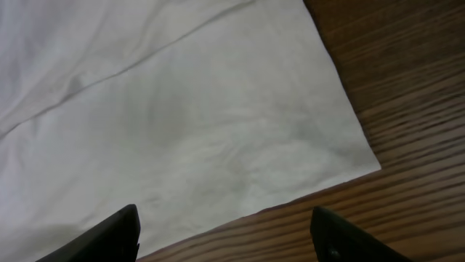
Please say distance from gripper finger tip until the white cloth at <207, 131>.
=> 9.2 cm
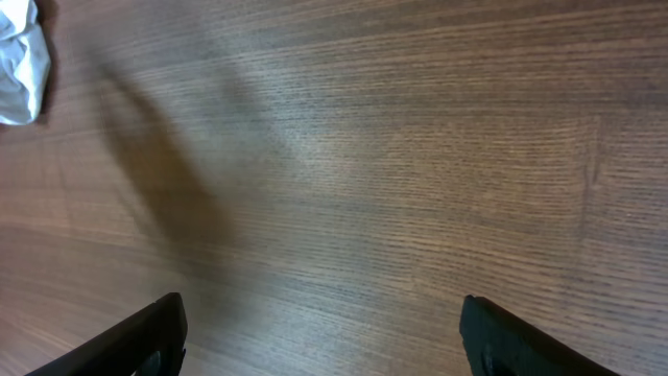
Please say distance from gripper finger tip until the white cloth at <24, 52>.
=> 42.4 cm
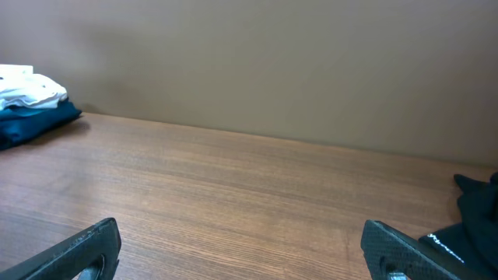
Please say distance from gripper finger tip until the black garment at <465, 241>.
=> 40.0 cm
